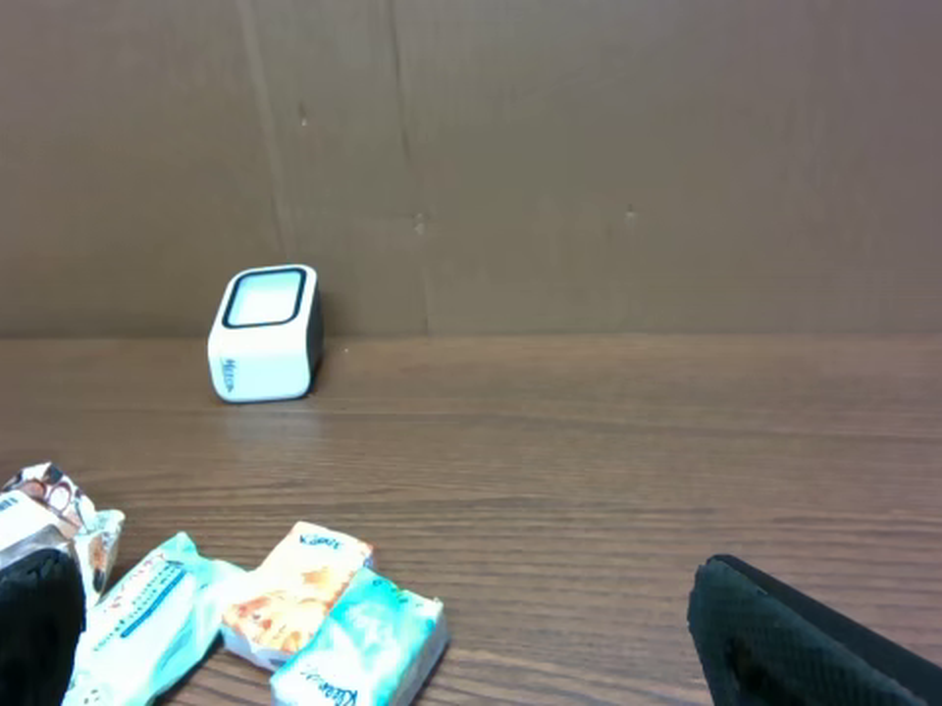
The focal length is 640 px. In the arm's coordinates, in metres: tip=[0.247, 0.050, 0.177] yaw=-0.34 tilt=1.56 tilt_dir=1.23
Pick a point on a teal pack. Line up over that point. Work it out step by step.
Teal pack: at (367, 657)
Going straight down, the gripper lands: below the image
Gap right in the image ~ -0.030 m
Gap up in the image ~ 0.122 m
Image right, in the arm's axes = (cos(yaw), sin(yaw)) = (cos(-0.34), sin(-0.34)) = (0.943, -0.333)
Image up, in the arm's axes = (-sin(yaw), cos(yaw)) = (0.333, 0.943)
Move = gap right * image right + gap up * image up = -0.030 * (0.943, -0.333) + 0.122 * (0.333, 0.943) = (0.012, 0.125) m
Target = tip + move = (0.247, 0.050) + (0.012, 0.125) = (0.259, 0.175) m
Distance to move = sqrt(0.012**2 + 0.125**2) = 0.126 m
Lined up to begin with (within 0.02 m)? 0.126 >= 0.02, so no
